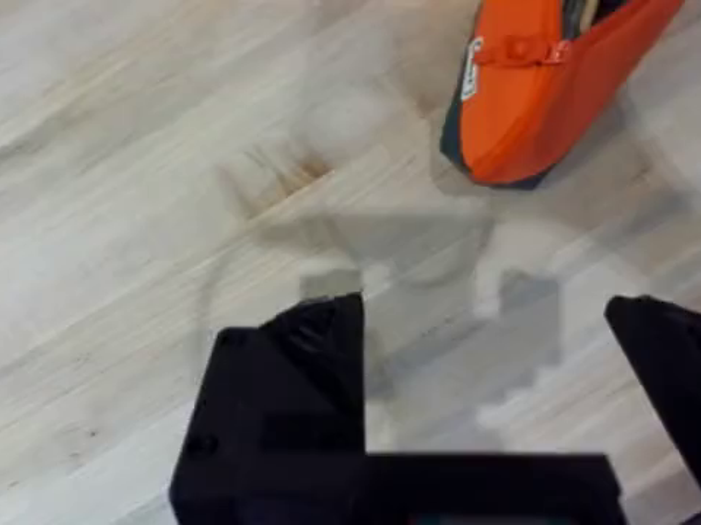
Query: distance from camera to pixel (x=378, y=336)?
Result: 39.0 cm
Query: Give me the depth of pixel (x=37, y=327).
Result: 39.2 cm
Query: Say the depth of pixel (x=395, y=45).
Result: 39.1 cm
Query: Find the depth of pixel (x=463, y=22).
Result: 39.1 cm
Query: Pixel (x=164, y=339) is how far from the camera?
Result: 39.2 cm
Query: i need the depth for pixel (x=190, y=346)
Result: 39.1 cm
